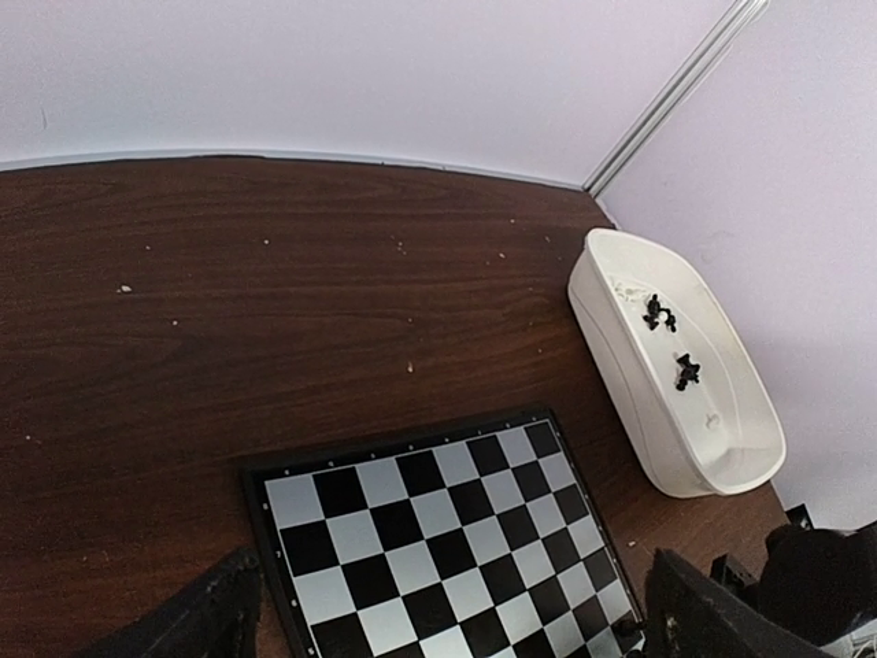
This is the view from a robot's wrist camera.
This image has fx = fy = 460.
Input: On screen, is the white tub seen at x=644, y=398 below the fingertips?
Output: no
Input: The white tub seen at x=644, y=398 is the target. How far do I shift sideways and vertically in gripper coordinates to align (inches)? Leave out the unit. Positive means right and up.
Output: 7.5, -5.6
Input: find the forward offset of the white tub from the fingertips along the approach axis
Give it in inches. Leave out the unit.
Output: 12.2
